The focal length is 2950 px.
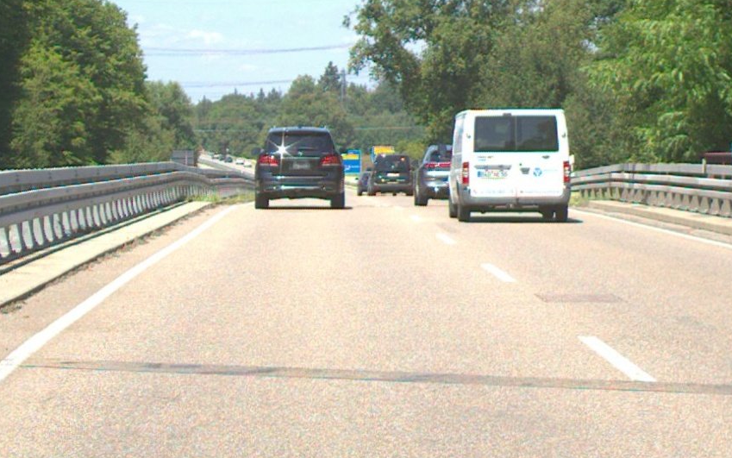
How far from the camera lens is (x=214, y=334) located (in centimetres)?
1922

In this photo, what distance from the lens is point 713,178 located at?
179ft

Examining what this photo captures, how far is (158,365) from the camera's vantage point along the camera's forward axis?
16.9 m

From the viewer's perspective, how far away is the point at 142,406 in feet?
48.2

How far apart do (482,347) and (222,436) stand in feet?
15.6

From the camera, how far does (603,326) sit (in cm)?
1988

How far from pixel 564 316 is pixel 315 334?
98.5 inches

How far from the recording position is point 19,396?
1524cm

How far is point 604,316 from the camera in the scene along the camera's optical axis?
2098cm

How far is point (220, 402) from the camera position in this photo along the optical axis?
14.8 meters

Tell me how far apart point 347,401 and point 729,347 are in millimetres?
3835

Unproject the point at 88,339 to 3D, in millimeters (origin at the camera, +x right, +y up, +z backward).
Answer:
(-1738, -686, -18528)

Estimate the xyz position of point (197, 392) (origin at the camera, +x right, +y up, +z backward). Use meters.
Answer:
(-0.88, -0.84, -15.33)

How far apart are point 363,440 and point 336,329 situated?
6.24 metres

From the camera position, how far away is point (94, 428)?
540 inches

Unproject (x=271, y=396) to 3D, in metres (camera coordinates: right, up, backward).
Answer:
(-0.48, -0.85, -15.10)
